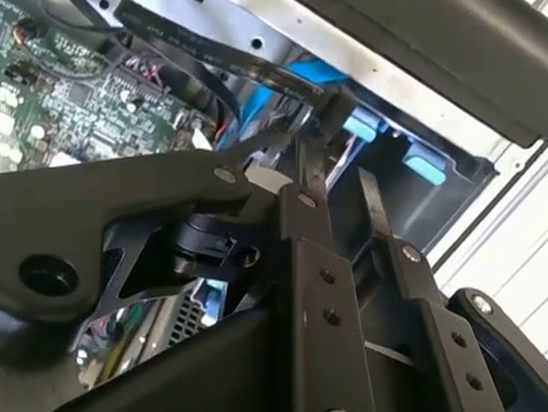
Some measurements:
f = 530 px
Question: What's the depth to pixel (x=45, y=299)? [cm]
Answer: ~6.8 cm.

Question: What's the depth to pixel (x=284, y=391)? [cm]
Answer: ~7.1 cm.

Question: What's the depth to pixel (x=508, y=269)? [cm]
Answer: ~39.2 cm.

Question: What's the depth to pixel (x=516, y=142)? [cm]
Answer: ~17.3 cm.

